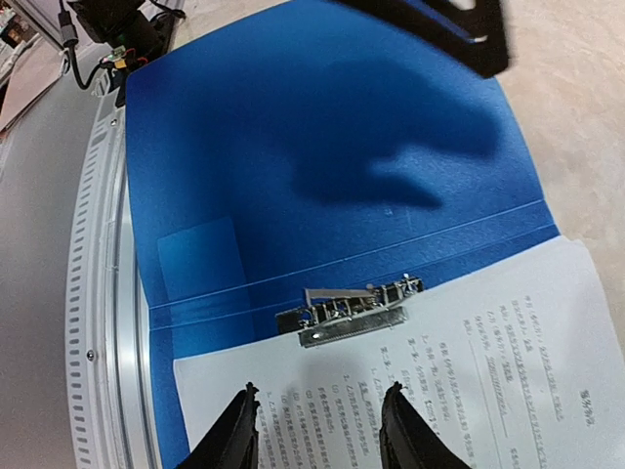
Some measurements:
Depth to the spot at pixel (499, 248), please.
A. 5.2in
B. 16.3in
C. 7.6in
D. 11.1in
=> C.
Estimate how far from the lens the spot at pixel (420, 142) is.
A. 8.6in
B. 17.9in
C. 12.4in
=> A.
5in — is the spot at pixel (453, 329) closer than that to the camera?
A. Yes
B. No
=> B.
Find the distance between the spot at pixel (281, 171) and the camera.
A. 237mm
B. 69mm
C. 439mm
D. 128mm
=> A.
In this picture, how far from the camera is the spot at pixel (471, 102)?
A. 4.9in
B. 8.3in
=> B.
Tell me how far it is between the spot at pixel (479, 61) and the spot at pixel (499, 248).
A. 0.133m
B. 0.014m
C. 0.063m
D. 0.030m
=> A.
